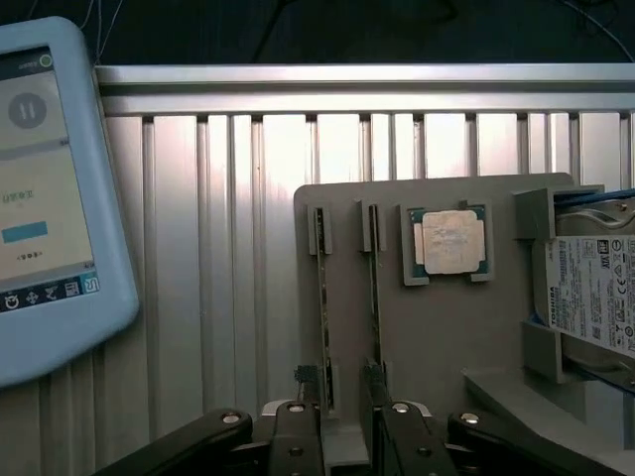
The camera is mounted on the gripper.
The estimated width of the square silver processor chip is 5 cm.
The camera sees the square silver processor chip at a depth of 27 cm.
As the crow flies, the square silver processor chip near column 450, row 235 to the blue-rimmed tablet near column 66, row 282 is 26 cm.
